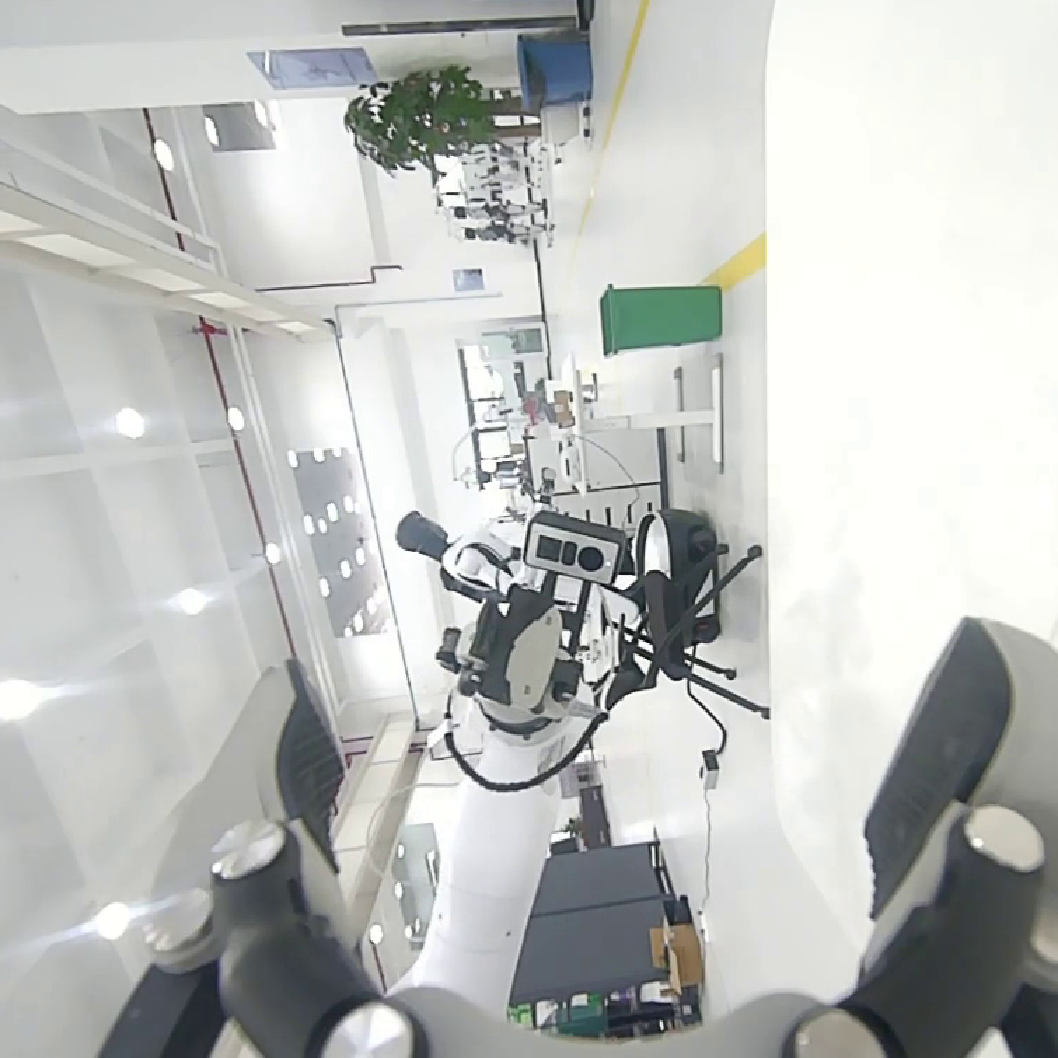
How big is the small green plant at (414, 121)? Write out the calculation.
Actual size ≈ 104.4 cm
Opposite edges: (355, 140), (491, 98)
Apparent size = √((491 − 355)² + (140 − 98)²) = 142 px
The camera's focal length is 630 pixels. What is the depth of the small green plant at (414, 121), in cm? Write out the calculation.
Distance from the camera = focal length × actual size ÷ apparent size = 630 × 104.4 ÷ 142 = 463.2 cm
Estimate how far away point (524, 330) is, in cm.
664.7
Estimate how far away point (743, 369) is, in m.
2.305
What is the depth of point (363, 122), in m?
4.475
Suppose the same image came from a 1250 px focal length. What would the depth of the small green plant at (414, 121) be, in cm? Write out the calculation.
Distance from the camera = focal length × actual size ÷ apparent size = 1250 × 104.4 ÷ 142 = 919.0 cm
